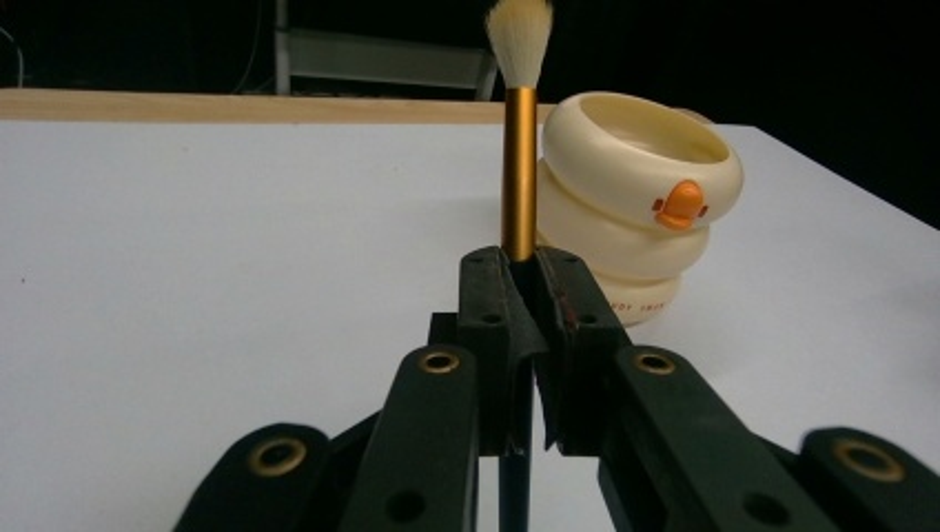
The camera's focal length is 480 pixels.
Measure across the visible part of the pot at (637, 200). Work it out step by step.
Physical size ≈ 10.3 cm
Opposite edges: (554, 110), (700, 256)
Size in pixels = √((700 − 554)² + (256 − 110)²) = 206 px
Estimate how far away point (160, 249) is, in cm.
23.7
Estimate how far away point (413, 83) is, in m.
1.752
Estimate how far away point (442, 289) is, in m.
0.261
